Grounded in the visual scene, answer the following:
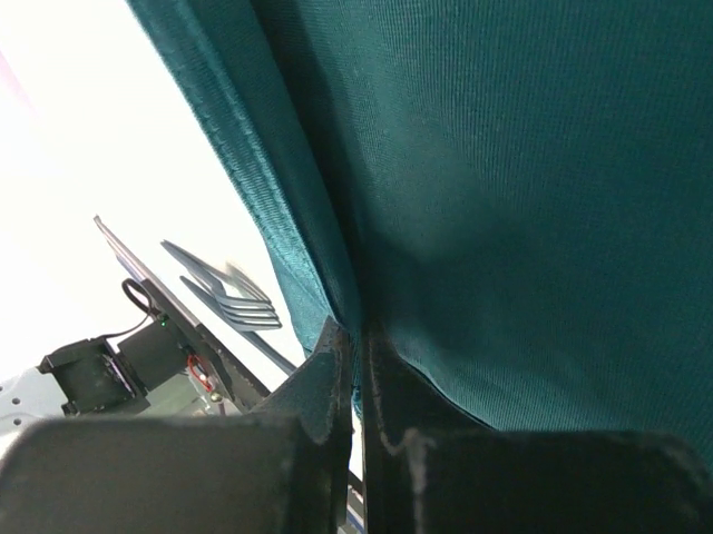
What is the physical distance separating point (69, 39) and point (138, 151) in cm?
7.0

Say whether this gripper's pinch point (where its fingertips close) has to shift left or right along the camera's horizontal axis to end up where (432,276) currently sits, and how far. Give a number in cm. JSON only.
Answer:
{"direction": "right", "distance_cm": 1.8}

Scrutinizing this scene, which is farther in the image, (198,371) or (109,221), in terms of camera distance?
(109,221)

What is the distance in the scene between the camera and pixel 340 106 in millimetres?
108

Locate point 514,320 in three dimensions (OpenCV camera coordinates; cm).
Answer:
(3.3, 1.1, 10.1)

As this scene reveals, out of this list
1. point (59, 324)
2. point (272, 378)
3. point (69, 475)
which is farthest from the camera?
point (59, 324)

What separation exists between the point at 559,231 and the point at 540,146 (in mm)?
15

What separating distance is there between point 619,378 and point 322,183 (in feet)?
0.26

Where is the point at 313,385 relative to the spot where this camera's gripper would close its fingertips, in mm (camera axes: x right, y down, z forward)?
(-8, 5, -59)

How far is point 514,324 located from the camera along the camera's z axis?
0.10 meters

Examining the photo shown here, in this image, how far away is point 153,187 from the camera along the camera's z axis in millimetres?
299

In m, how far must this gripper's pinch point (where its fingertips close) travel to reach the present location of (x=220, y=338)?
0.28

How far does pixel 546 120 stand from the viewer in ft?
0.23

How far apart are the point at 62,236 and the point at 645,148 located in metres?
0.80

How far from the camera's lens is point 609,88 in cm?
6.1

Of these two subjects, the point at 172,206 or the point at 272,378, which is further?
the point at 272,378

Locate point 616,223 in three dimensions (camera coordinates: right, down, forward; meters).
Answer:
(0.039, -0.007, 0.071)

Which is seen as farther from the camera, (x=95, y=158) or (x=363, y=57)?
(x=95, y=158)

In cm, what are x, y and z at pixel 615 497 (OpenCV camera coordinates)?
(1.6, 1.5, 3.0)

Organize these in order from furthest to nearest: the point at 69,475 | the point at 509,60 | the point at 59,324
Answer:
1. the point at 59,324
2. the point at 509,60
3. the point at 69,475

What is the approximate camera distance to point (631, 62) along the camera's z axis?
2.27 inches

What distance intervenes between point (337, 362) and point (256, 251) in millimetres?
116

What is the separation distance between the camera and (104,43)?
22.3 cm

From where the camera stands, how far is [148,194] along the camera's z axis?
0.32m

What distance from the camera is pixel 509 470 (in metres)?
0.03

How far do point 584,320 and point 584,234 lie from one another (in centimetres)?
1.9

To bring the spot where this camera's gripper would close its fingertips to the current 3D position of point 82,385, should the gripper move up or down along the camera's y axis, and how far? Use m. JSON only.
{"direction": "down", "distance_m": 0.097}
